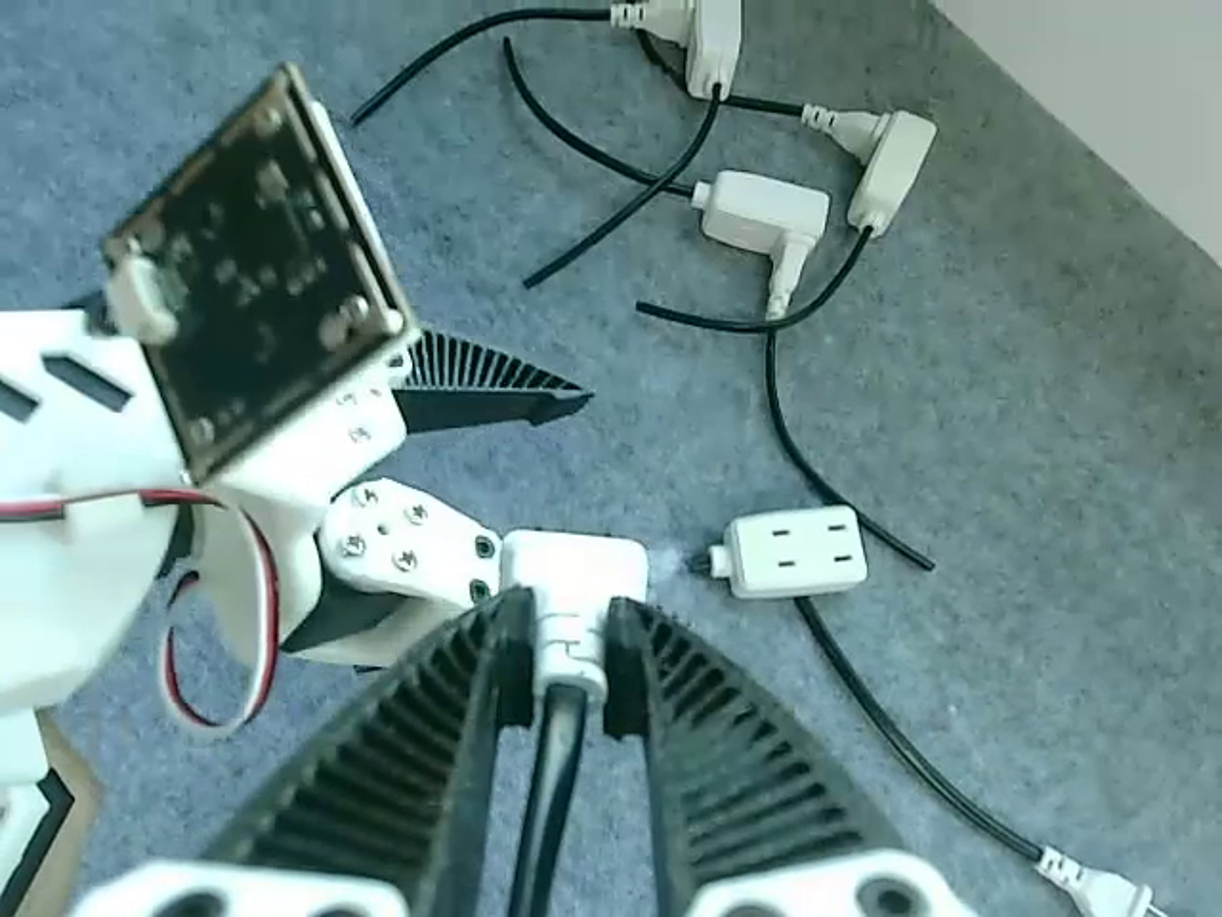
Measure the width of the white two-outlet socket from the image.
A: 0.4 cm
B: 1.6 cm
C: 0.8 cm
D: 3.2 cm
D
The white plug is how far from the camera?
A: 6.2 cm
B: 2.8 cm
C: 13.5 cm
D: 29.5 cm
C
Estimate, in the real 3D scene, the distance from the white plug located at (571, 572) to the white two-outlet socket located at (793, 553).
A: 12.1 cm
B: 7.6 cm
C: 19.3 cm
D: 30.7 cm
C
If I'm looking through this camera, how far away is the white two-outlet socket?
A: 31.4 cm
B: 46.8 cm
A
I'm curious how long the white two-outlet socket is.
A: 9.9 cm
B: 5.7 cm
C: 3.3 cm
B
